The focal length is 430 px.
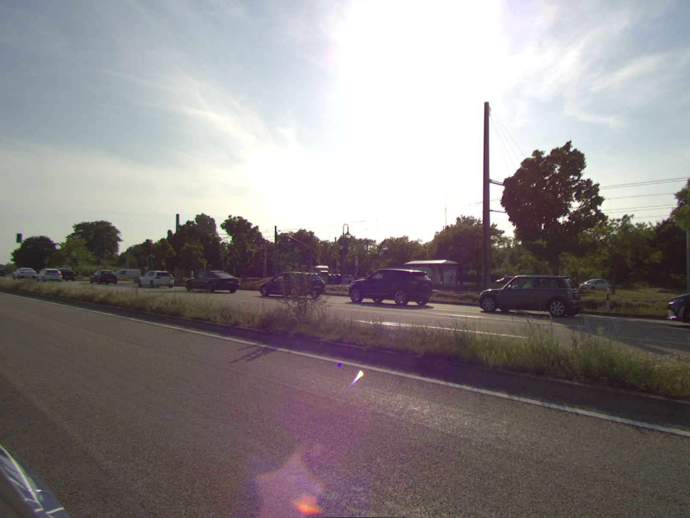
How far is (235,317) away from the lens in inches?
386

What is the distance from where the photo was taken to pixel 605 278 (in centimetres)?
7110

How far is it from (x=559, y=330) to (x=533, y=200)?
9197 millimetres

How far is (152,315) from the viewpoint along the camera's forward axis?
12219 mm

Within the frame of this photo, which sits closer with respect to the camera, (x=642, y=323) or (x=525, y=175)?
(x=642, y=323)

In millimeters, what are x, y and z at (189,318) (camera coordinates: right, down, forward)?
(-3880, 1446, 10908)

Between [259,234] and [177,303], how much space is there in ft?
94.1

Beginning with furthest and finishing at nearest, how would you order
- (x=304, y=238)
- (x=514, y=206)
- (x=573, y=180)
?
1. (x=304, y=238)
2. (x=514, y=206)
3. (x=573, y=180)

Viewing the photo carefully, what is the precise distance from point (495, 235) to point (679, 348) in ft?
136

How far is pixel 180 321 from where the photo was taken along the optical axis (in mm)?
11015

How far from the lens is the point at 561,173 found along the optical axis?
18.3 meters

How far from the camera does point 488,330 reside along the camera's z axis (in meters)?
9.46

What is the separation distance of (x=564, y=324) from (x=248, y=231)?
105ft

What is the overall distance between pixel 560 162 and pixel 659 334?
1040 centimetres

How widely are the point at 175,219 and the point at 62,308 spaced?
56.3 metres

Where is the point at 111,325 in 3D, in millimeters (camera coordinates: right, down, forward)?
(-5901, 1623, 11135)

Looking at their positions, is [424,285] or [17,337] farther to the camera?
[424,285]

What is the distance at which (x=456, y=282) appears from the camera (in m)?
40.7

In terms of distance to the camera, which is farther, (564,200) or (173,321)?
(564,200)

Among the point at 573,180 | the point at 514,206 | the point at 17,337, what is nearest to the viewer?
the point at 17,337

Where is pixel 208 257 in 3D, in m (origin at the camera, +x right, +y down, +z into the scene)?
(-17.04, -0.15, 54.53)

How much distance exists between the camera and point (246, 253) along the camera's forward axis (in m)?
41.1

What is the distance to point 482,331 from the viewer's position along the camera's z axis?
9453mm
